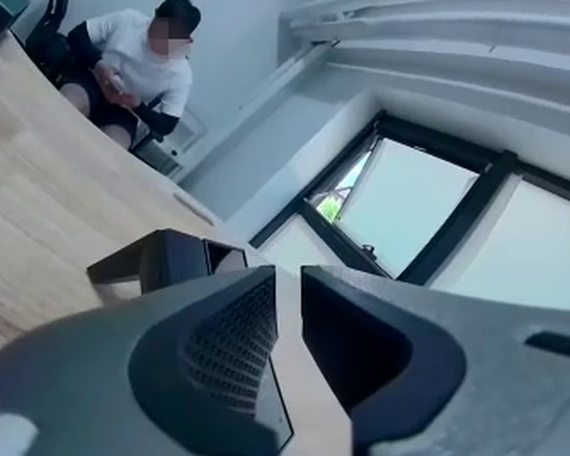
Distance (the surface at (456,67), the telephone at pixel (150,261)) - 1.57 m
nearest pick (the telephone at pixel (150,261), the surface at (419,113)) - the telephone at pixel (150,261)
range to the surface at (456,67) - 1.03 m
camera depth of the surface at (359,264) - 1.30 m
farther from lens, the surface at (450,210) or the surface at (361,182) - the surface at (361,182)
